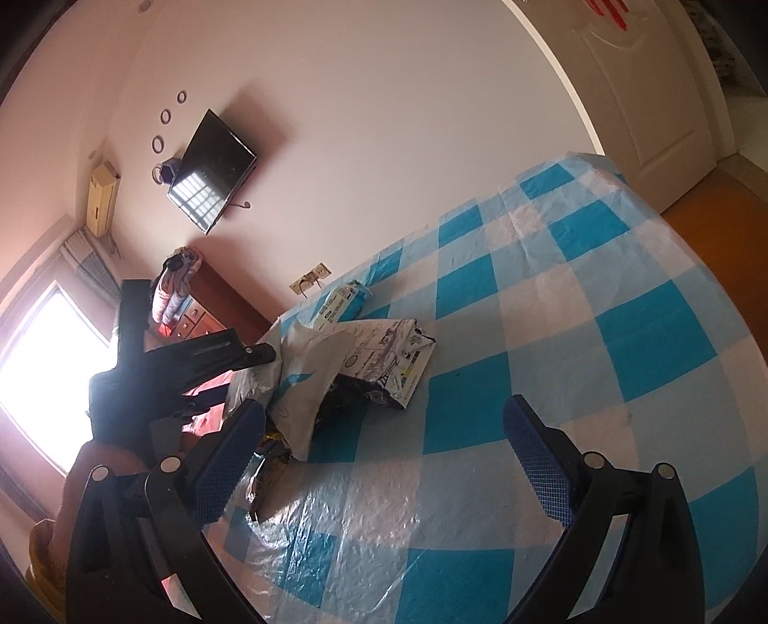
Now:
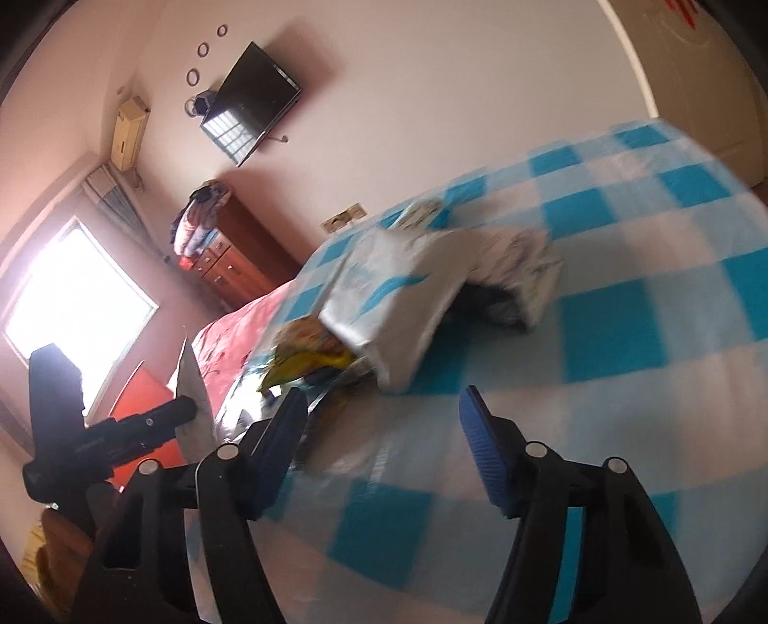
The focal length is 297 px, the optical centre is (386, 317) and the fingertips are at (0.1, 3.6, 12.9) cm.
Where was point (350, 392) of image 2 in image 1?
[284, 461]
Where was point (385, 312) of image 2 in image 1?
[286, 403]
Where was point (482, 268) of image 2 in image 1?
[359, 361]
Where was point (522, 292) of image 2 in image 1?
[386, 381]
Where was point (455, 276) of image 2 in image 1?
[331, 374]
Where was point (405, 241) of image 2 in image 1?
[304, 340]
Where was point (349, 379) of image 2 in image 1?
[279, 451]
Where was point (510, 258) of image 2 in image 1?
[380, 350]
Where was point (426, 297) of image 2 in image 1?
[313, 390]
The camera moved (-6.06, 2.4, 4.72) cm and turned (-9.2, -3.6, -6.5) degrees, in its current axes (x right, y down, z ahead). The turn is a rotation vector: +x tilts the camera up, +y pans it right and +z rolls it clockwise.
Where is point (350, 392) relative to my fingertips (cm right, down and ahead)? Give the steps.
Same point in image 1: (284, 461)
Lens distortion: too large to triangulate
Estimated depth ≈ 21.3 cm
Right of the camera ≈ -2.7 cm
Down from the camera ≈ 5.5 cm
From the fingertips = (right, down, depth) − fingertips = (-2.7, 5.5, 21.3) − (0.1, 3.6, 12.9) = (-2.8, 1.9, 8.4) cm
Would closing now pinch that exact spot? no
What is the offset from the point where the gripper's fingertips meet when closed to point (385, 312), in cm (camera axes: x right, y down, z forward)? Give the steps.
Same point in image 1: (286, 403)
Lens distortion: too large to triangulate
Estimated depth ≈ 15.9 cm
Right of the camera = (x − centre x) × depth / focal length = (385 − 386) × 15.9 / 297 = -0.1 cm
Down from the camera = (y − centre y) × depth / focal length = (312 − 317) × 15.9 / 297 = -0.3 cm
From the fingertips = (right, down, depth) − fingertips = (-0.1, -0.3, 15.9) − (0.1, 3.6, 12.9) = (-0.2, -3.9, 3.0) cm
Would closing now pinch that exact spot? no
